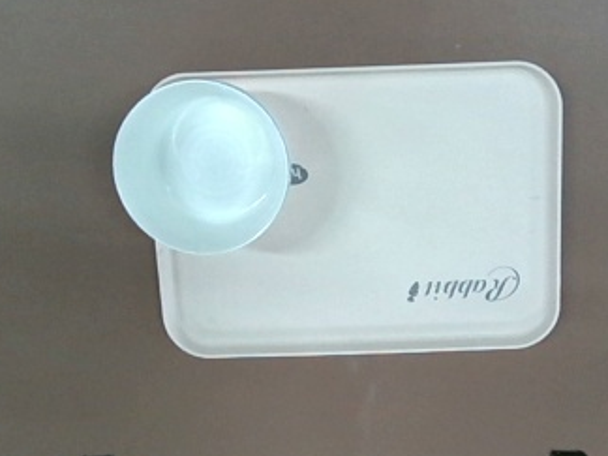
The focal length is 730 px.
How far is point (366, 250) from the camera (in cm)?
55.9
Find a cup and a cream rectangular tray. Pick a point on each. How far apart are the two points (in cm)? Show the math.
Cup: pixel (199, 147), depth ≈ 52.8 cm
Cream rectangular tray: pixel (417, 239), depth ≈ 55.7 cm
Difference across the image ≈ 17.3 cm
Depth difference = 55.7 − 52.8 = 2.9 cm
Straight-line distance = √(difference across the image² + depth difference²) = √(17.3² + 2.9²) = 17.5 cm
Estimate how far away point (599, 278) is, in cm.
56.4
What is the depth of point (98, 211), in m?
0.557
